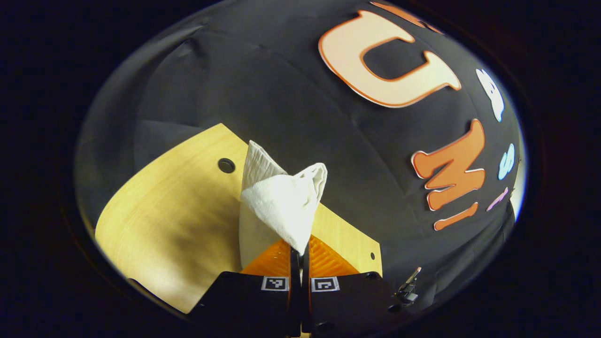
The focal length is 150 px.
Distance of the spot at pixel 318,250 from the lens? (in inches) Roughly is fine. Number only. 4
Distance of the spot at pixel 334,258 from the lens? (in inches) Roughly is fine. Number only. 4
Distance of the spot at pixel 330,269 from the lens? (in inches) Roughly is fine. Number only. 3
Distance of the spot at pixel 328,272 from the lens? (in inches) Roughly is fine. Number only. 3
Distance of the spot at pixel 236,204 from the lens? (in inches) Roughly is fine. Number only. 13
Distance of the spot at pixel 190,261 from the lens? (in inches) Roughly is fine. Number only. 7
